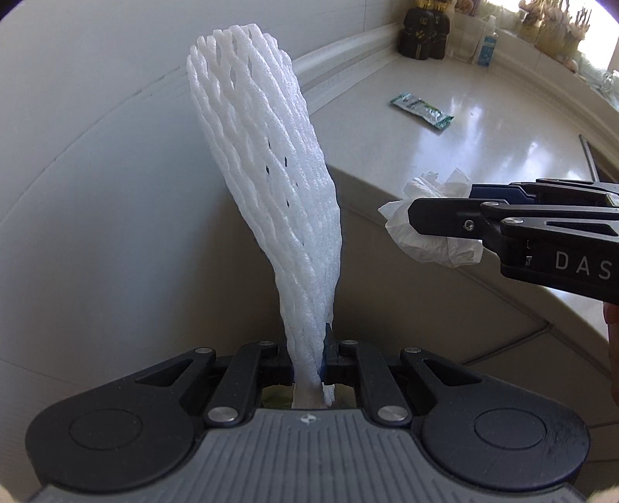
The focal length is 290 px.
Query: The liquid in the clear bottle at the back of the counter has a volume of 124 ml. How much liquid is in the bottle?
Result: The bottle holds 124 ml of liquid.
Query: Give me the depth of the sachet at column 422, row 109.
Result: approximately 316 mm
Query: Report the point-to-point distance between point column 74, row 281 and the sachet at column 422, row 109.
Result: approximately 434 mm
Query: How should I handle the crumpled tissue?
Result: Pinch it gently, since it is thin and could tear.
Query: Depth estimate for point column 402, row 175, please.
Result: approximately 257 mm
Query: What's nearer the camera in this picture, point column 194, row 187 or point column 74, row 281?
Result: point column 74, row 281
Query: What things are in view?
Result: A white foam net, a crumpled white tissue, a small green packet, a bottle and black grippers are in view around a pale counter.
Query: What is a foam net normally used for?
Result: It is normally used to cushion fruit or other fragile items against knocks.
